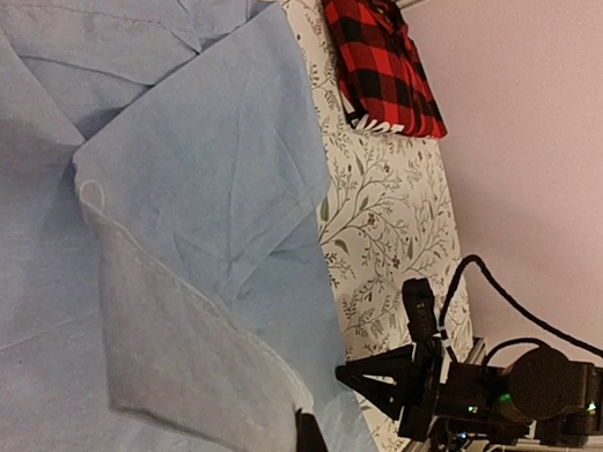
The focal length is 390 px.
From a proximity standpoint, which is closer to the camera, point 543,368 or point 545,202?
point 543,368

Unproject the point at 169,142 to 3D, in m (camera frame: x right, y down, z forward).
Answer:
(-0.093, -0.059, 0.264)

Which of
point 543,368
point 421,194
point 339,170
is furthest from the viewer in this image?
point 421,194

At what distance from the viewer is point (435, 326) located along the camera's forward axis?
0.328 m

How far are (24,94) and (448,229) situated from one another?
25.51 inches

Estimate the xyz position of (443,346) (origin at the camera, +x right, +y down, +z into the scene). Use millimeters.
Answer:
(131, 109, 334)

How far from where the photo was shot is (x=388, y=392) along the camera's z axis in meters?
0.363

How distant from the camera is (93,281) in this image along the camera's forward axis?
21.5 centimetres

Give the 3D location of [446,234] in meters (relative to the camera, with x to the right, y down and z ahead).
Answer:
(0.253, 0.014, 0.660)

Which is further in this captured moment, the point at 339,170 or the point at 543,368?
the point at 339,170

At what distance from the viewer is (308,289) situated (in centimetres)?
36.0

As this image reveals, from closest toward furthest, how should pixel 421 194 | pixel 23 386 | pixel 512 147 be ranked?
pixel 23 386
pixel 421 194
pixel 512 147

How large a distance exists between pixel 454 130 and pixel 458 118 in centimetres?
2.5

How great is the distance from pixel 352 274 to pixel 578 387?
0.260 m

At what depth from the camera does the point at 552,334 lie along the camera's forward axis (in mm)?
664

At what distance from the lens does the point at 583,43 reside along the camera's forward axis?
52.2cm

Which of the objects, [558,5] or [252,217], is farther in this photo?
[558,5]

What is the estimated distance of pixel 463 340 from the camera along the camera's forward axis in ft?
2.207

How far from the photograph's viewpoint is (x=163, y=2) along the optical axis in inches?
10.81

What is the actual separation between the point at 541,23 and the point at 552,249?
417 millimetres

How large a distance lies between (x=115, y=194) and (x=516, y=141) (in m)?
0.677

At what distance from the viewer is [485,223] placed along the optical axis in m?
0.716

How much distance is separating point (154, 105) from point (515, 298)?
2.412 ft
